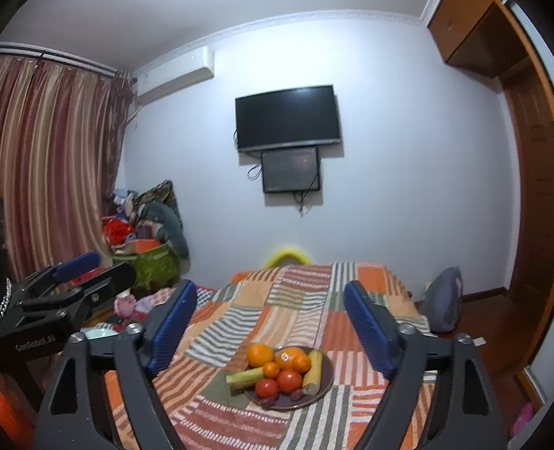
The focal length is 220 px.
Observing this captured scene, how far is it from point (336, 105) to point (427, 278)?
1.433 metres

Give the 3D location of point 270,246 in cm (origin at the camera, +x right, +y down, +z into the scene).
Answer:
(-5.1, 16.0, 163.5)

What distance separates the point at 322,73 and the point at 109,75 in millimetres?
2091

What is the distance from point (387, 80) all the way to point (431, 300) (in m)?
1.599

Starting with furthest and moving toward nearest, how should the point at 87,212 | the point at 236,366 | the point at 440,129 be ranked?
the point at 87,212 → the point at 440,129 → the point at 236,366

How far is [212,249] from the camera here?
5.737ft

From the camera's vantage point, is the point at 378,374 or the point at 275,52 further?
the point at 275,52

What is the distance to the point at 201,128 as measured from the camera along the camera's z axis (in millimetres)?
1612

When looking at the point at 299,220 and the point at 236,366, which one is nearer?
the point at 236,366

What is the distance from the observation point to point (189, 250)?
5.915 feet

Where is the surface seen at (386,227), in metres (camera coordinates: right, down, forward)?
(0.767, 0.017, 1.415)

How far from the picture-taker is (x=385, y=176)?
4.478 ft

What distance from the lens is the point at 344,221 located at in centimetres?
148.1

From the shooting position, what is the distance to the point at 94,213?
54.55 inches

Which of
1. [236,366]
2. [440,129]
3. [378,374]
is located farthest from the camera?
[440,129]

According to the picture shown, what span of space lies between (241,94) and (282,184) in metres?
0.812

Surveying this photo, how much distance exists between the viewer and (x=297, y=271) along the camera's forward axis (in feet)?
2.833

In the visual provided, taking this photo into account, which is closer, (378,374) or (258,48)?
(378,374)

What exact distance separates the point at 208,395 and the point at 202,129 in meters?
1.759

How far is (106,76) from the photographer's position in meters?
1.369

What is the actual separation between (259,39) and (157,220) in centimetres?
176.0

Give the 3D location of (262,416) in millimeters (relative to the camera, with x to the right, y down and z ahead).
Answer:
(-21, 340, 283)

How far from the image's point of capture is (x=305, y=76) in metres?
1.365
